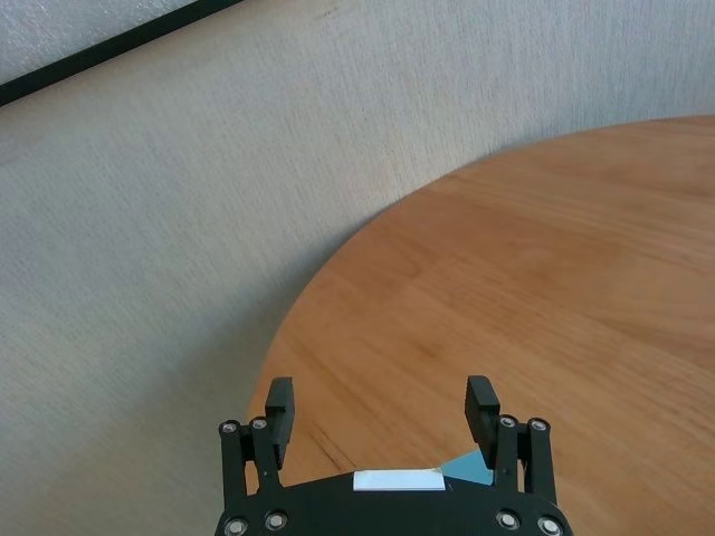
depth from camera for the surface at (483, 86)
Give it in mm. About 476 millimetres from the camera.
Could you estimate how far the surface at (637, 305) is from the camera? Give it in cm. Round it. 30 centimetres.
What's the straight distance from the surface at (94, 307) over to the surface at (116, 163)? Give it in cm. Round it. The distance is about 15 centimetres.
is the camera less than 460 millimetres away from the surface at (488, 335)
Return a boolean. True
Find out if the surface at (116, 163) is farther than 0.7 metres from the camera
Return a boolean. False
